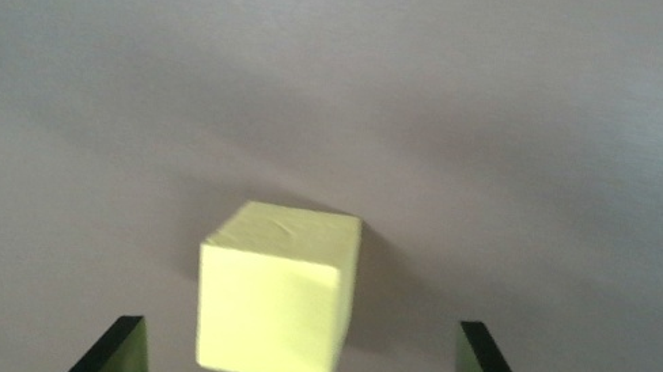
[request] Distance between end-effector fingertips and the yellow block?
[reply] ~5.8 centimetres.
